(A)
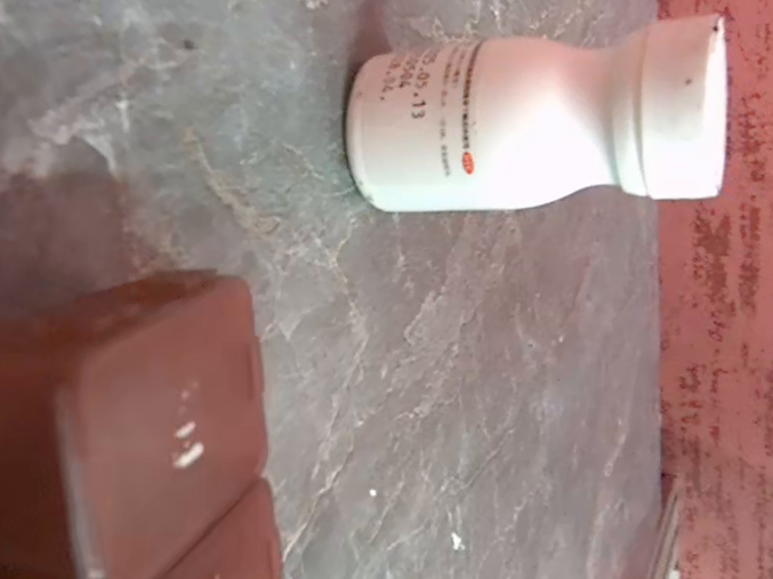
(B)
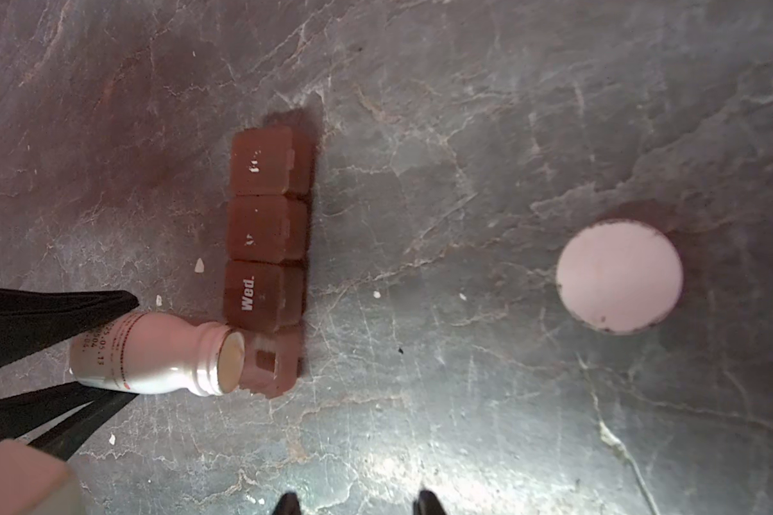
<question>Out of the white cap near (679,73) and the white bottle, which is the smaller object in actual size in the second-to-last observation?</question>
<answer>The white cap</answer>
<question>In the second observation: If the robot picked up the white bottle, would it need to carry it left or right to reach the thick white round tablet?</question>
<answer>Right</answer>
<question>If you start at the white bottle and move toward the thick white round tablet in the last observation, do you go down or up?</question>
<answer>Up</answer>
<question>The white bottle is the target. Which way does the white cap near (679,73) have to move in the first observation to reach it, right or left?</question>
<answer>Left</answer>
